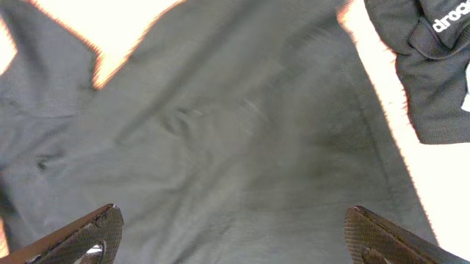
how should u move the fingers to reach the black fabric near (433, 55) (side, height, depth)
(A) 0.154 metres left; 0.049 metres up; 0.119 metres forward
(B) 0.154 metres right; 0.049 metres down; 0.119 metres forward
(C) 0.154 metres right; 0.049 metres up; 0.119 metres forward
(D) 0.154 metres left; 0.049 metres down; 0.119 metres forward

C

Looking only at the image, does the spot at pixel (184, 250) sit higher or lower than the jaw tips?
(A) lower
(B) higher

A

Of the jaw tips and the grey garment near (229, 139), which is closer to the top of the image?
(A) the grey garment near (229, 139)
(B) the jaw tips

A

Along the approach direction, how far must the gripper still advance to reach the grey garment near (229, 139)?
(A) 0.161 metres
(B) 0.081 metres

A

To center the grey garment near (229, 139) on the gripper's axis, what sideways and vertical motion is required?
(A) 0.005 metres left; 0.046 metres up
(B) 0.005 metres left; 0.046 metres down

B

